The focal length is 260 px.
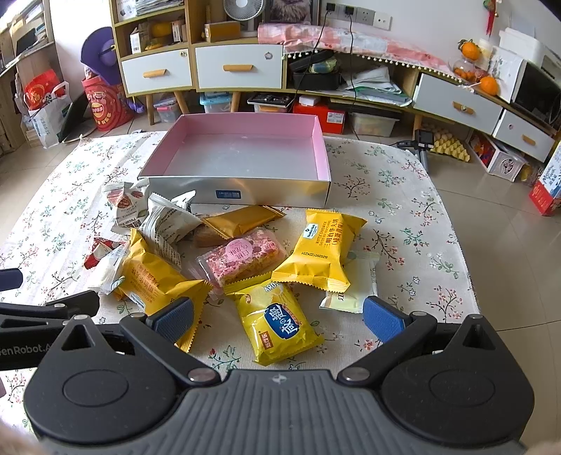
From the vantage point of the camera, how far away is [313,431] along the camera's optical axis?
0.127 feet

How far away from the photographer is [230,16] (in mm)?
793

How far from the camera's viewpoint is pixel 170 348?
0.217 ft

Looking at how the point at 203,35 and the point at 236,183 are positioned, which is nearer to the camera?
the point at 236,183

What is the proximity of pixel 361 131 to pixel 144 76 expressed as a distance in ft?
3.378

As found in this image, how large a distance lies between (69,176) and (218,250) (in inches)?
16.41

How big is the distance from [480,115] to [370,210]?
1050mm

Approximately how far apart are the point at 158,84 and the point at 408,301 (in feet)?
4.086

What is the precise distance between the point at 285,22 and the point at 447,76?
750 mm

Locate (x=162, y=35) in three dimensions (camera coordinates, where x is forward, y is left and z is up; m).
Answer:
(0.864, 0.548, 0.959)

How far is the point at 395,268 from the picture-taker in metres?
0.281

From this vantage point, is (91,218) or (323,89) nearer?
(91,218)

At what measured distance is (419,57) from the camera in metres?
0.762

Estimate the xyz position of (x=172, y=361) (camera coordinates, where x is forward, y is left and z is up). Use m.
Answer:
(0.060, 0.028, -0.033)

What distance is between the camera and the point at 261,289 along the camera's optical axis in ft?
0.771

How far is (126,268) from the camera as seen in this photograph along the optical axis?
0.691ft

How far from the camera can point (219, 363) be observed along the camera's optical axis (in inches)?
8.25

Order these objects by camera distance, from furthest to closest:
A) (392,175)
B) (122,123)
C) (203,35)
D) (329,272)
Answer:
1. (122,123)
2. (203,35)
3. (392,175)
4. (329,272)

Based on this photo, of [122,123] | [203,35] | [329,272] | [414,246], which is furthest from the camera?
[122,123]

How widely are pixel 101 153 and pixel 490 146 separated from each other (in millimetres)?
1613

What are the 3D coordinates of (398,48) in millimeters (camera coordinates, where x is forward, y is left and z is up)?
(768, -487, 772)

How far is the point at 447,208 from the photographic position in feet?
2.756

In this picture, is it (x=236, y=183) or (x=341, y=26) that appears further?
(x=341, y=26)
